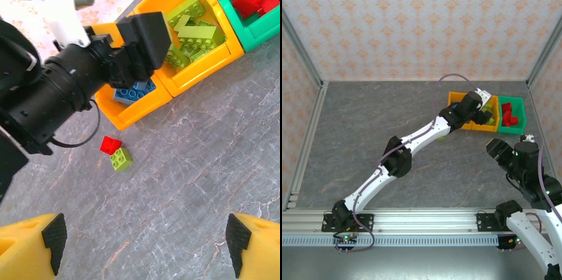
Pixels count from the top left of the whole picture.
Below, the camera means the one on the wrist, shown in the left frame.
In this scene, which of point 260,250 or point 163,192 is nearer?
point 260,250

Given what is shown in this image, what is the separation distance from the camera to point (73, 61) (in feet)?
0.740

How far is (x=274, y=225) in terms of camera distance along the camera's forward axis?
0.077 m

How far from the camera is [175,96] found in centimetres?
39.8

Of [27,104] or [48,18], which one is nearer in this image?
[27,104]

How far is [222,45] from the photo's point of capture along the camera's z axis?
31.1 centimetres

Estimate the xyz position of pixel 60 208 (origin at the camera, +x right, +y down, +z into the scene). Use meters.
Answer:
(-0.184, 0.159, 0.531)

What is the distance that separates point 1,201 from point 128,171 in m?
0.246

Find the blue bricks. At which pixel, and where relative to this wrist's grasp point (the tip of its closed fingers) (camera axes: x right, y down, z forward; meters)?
(133, 94), offset (-0.013, -0.117, 0.316)

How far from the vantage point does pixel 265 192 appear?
0.274 meters

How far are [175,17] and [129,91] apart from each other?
6.14 inches

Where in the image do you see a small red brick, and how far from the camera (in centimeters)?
(110, 144), 44.3 centimeters

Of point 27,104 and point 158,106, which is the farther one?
point 158,106

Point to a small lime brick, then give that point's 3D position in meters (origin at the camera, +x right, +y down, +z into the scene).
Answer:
(122, 159), at (-0.032, 0.035, 0.412)

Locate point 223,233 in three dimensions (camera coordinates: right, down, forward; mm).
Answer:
(108, 122, 293)

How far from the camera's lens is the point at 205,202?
1.043ft

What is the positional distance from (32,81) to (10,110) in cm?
3.1

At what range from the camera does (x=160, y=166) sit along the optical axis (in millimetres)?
381

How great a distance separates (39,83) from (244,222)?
199 millimetres

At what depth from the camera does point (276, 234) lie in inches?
2.78
